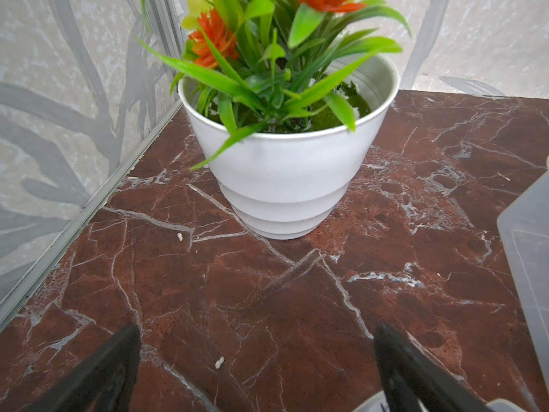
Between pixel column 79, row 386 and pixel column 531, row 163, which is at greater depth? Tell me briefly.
Farther: pixel column 531, row 163
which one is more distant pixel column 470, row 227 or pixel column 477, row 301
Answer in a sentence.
Pixel column 470, row 227 is farther.
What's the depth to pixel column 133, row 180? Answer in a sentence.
The depth is 9.8 inches.
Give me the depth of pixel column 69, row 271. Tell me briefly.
Roughly 7.3 inches.
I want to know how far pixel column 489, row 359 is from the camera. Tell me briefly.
Maybe 6.1 inches.
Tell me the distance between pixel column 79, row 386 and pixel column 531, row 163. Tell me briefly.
~15.2 inches
